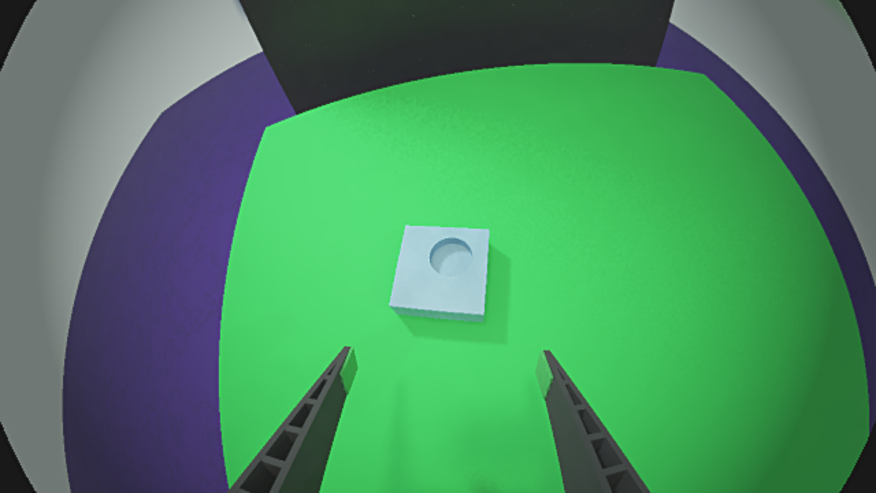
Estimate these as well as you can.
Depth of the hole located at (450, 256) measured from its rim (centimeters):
1.1
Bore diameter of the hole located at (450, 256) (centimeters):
3.5
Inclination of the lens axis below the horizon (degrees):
61
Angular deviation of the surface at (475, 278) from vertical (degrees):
90
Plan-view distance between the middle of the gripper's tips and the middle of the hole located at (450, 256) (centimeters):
9.1
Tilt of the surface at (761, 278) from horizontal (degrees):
0
